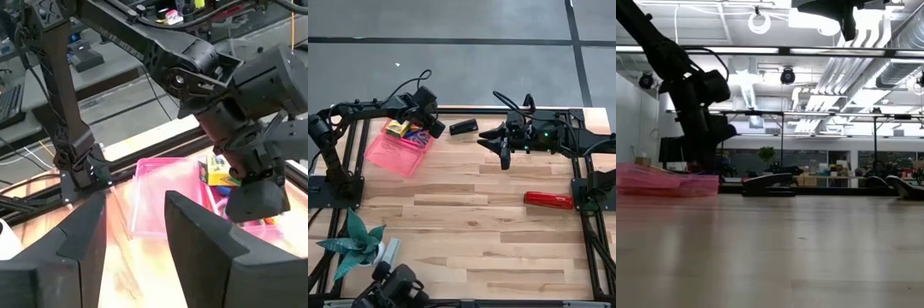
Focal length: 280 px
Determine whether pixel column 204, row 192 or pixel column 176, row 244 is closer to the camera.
pixel column 176, row 244
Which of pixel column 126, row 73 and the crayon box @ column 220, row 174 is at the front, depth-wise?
the crayon box @ column 220, row 174
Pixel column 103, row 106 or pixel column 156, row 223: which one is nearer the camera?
pixel column 156, row 223
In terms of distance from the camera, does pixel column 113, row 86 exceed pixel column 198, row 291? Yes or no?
yes
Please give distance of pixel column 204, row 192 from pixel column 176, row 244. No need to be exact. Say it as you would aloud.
forty-nine centimetres
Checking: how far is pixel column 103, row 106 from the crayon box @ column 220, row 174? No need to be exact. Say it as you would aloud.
two hundred eighty-eight centimetres
